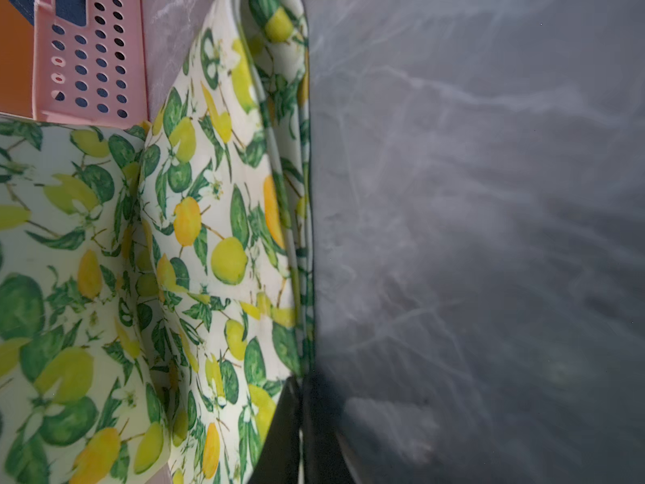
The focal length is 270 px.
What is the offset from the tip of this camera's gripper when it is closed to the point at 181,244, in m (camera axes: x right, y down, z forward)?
(-0.064, -0.047, 0.039)

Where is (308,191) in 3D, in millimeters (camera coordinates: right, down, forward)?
(-5, -17, 96)

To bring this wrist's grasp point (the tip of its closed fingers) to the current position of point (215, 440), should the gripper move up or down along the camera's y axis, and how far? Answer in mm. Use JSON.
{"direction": "down", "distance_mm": 48}

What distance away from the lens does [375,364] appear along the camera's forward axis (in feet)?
0.26

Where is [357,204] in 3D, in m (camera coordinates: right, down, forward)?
(0.010, -0.011, 0.083)

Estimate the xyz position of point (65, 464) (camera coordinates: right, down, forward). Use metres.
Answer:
(-0.112, 0.091, 0.112)

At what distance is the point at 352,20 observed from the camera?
0.08m

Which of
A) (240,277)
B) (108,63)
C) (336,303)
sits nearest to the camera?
(336,303)

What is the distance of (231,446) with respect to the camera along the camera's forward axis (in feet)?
0.42

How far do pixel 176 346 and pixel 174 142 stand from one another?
11.2cm

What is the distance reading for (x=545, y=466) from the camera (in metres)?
0.06

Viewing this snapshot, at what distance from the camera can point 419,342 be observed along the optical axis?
7.1 cm

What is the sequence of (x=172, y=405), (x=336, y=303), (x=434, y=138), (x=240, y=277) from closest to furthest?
1. (x=434, y=138)
2. (x=336, y=303)
3. (x=240, y=277)
4. (x=172, y=405)

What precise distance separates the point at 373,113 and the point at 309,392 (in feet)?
0.26

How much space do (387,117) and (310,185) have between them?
0.111 ft

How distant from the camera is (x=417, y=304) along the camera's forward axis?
7.1cm

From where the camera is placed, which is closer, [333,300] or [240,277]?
[333,300]

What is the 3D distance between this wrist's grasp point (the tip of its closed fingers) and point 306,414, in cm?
2.0

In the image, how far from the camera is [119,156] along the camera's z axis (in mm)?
149

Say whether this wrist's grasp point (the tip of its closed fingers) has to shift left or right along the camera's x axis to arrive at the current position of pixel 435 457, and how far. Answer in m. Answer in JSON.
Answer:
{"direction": "right", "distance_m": 0.036}

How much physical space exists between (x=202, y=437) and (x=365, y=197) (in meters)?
0.15

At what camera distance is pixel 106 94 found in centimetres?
23.0

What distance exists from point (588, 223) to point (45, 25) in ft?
1.14

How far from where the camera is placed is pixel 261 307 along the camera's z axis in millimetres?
100

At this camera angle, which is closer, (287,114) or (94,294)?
(287,114)

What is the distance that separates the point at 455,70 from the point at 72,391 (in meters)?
0.18

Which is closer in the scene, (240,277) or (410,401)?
(410,401)
